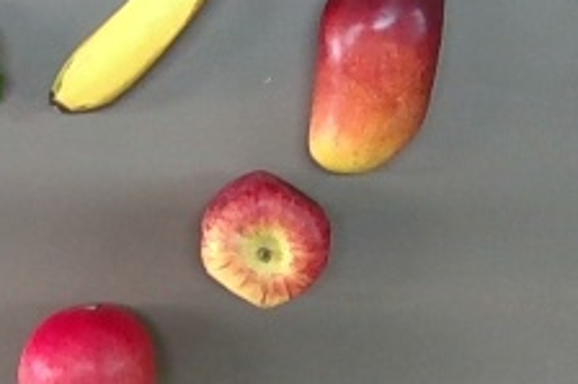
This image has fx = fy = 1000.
1. Would the robot find the apple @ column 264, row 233 too wide for its fingers, which open to 0.04m?
Yes
2. Which way along the image's horizontal axis does the apple need to go to meet the long yellow banana? Reply with left or right.
Left
3. Compared to the apple, which way vertically is the long yellow banana in the image, down or up?
Up
